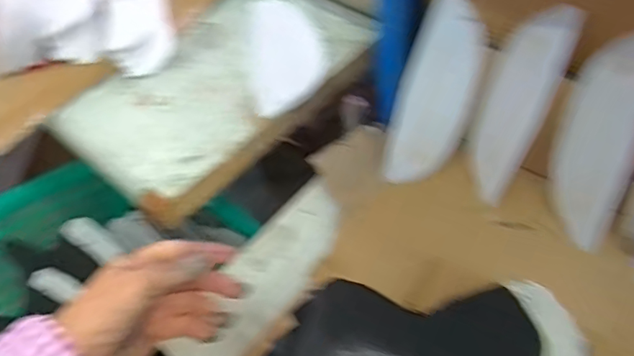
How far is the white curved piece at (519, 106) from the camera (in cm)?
53.7
